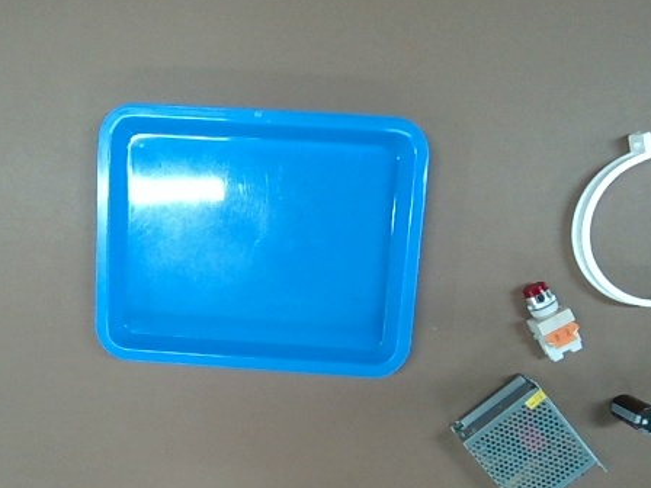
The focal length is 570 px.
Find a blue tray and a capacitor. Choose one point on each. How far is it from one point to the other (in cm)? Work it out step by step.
Blue tray: pixel (260, 230), depth ≈ 60.4 cm
Capacitor: pixel (635, 411), depth ≈ 57.9 cm
Offset across the image ≈ 43.4 cm
Depth offset = 60.4 - 57.9 = 2.5 cm
Distance = sqrt(offset across the image^2 + depth offset^2) = sqrt(43.4^2 + 2.5^2) = 43.5 cm
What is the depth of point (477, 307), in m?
0.61
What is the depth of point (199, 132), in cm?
58.5
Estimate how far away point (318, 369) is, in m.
0.60
